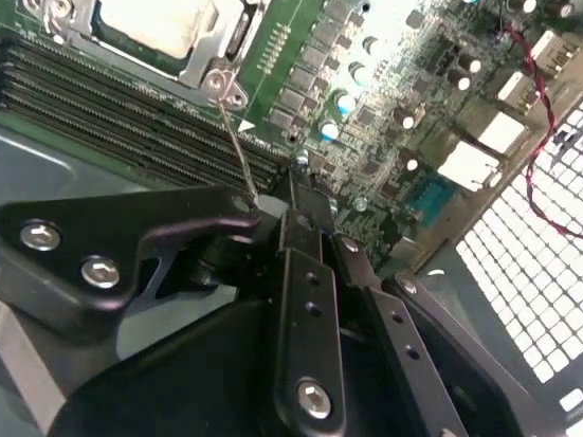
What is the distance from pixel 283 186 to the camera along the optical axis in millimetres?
153

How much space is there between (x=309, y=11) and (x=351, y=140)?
0.062 metres

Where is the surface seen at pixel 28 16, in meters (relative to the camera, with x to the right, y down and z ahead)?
(-0.113, -0.086, 0.172)

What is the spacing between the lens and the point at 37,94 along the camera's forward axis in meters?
0.187

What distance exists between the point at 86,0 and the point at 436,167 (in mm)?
163

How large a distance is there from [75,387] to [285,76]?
0.160 metres

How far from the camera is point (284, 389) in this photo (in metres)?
0.061

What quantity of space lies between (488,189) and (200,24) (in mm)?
144

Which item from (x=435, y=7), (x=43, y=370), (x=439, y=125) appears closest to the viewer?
(x=43, y=370)

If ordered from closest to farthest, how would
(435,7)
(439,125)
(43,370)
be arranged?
(43,370) < (435,7) < (439,125)

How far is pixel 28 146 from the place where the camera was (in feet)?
0.641

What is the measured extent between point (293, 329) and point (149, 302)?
0.038 metres

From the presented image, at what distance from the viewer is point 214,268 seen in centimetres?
10.6

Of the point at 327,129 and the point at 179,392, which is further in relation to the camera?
the point at 327,129

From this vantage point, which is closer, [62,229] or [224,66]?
[62,229]

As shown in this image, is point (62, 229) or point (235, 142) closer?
point (62, 229)

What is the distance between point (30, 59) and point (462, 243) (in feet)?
0.692

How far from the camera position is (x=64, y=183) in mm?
195

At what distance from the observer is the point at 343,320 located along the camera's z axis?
0.333ft

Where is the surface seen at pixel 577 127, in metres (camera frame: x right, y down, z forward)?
(0.108, -0.034, 0.162)

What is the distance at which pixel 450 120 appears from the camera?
202 mm

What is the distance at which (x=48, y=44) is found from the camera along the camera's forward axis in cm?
17.8

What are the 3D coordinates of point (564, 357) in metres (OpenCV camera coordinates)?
(0.084, 0.043, 0.133)
